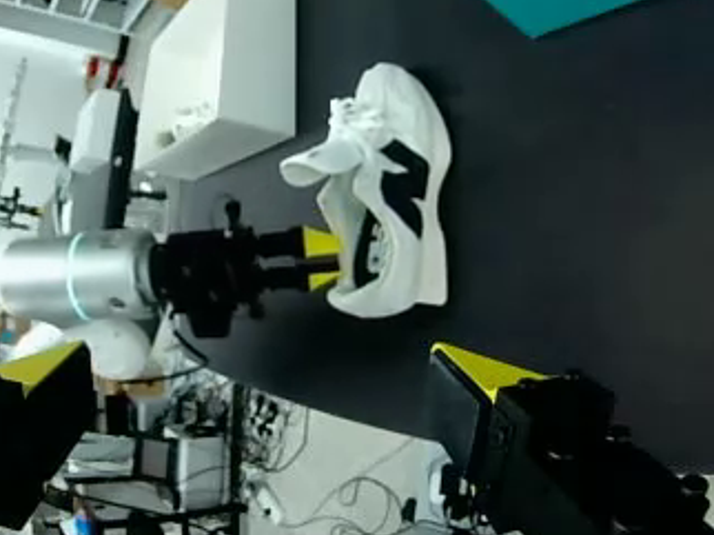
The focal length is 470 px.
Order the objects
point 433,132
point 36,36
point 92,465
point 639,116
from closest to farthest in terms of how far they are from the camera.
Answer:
point 639,116 → point 433,132 → point 92,465 → point 36,36

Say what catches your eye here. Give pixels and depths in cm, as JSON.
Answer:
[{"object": "shoe", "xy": [382, 185], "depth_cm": 45.9}, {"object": "white box", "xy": [227, 63], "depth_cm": 61.8}]

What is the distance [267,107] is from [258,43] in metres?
0.109

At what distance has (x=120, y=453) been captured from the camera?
201.9cm

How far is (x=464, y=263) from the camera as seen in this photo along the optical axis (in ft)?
1.593

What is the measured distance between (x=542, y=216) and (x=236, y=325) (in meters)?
0.559

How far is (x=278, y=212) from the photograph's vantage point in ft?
2.408

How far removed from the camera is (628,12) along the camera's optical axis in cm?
34.2

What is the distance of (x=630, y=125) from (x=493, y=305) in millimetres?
215

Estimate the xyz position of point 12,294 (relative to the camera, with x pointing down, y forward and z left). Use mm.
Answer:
(45, 412, 368)

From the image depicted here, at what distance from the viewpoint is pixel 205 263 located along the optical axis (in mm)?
435

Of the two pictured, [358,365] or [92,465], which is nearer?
[358,365]

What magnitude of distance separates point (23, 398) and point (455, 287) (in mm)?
452

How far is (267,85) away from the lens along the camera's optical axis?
672mm

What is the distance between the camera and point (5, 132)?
10.014ft

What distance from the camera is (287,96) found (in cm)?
70.0

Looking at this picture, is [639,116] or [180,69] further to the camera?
[180,69]

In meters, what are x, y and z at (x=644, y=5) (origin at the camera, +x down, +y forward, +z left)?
(-0.219, 0.330, -0.285)
